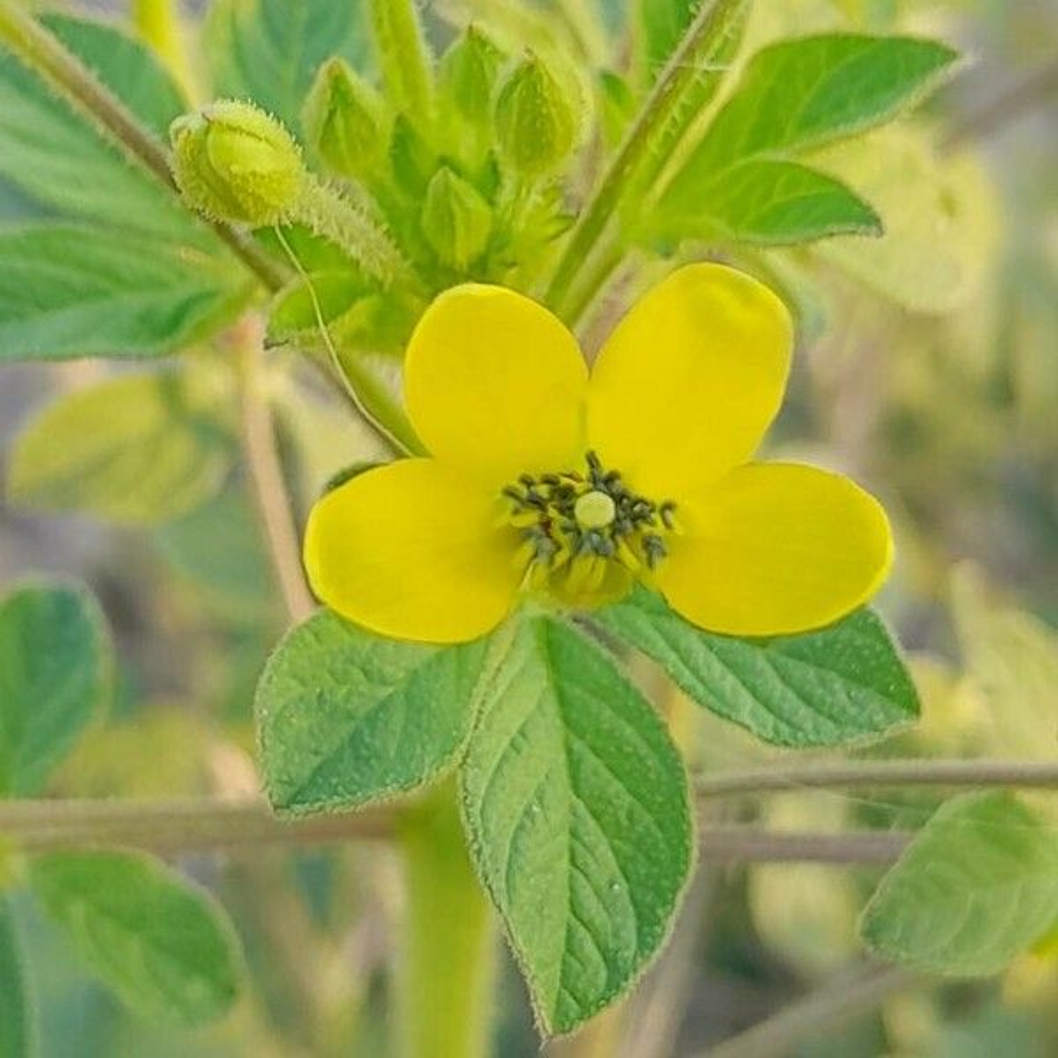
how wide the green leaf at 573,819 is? 0.9 cm
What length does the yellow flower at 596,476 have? 2.3 cm
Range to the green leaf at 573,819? 11.3 cm
